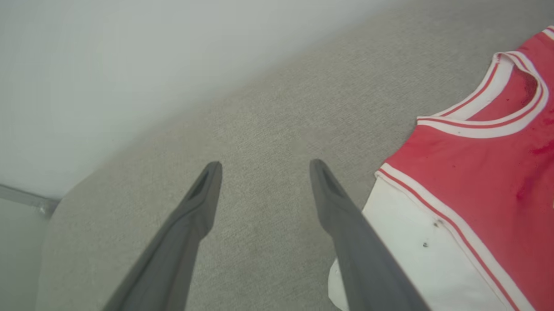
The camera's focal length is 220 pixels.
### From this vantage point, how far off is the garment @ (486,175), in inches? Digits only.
8.1

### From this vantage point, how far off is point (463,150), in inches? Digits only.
8.7

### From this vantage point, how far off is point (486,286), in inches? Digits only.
7.0

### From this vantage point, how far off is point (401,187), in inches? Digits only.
8.7

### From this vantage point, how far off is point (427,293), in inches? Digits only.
7.3

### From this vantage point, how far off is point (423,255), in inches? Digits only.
7.7

